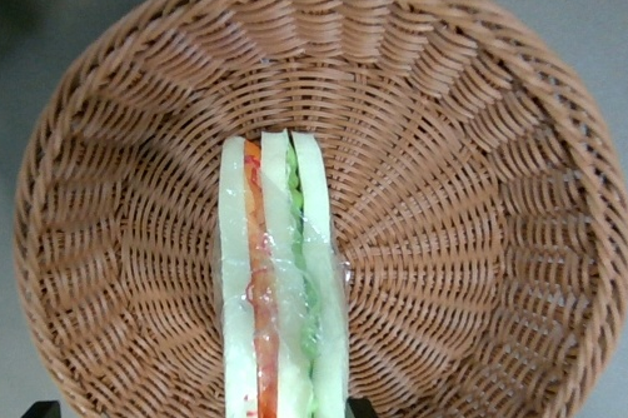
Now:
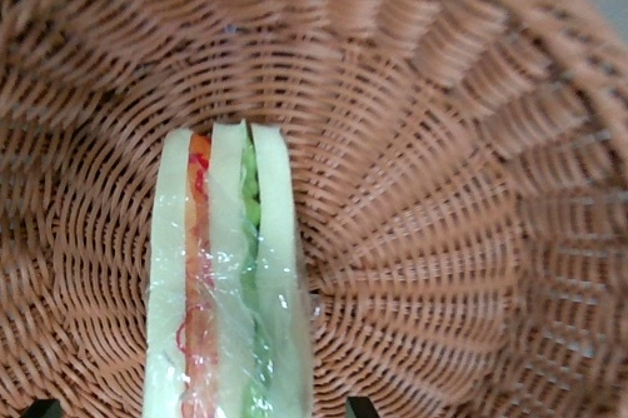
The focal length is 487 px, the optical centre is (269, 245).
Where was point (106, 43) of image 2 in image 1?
[170, 76]
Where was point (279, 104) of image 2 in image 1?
[306, 117]
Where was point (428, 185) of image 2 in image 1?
[426, 176]
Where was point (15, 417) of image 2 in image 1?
[97, 383]
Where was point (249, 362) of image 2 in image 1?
[303, 309]
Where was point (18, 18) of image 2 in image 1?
[112, 62]
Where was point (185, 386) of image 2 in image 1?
[256, 326]
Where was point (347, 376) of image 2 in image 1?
[368, 337]
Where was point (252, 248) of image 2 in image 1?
[298, 226]
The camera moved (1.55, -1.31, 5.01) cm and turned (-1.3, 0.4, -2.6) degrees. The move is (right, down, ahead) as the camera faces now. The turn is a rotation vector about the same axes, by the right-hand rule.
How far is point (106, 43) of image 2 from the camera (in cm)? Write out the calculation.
In image 1: (170, 76)
Lens distortion: small
Corrected for the turn = (170, 76) rotated by (1.3, -0.4, 2.6) degrees = (174, 59)
Shift in x = 174 - 106 = 68 px
Pixels from centre = 174 - 269 = -95 px
Depth = (focal length * move right - pixels from centre * move ahead) / shift = (487 * 1.55 - (-95) * 5.01) / 68 = (754.85 - (-475.95)) / 68 = 1230.8 / 68 = 18.1 cm
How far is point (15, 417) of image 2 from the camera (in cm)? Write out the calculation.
In image 1: (97, 383)
Lens distortion: small
Corrected for the turn = (97, 383) rotated by (1.3, -0.4, 2.6) degrees = (88, 364)
Shift in x = 88 - 15 = 73 px
Pixels from centre = 88 - 269 = -181 px
Depth = (focal length * move right - pixels from centre * move ahead) / shift = (487 * 1.55 - (-181) * 5.01) / 73 = (754.85 - (-906.81)) / 73 = 1661.66 / 73 = 22.8 cm
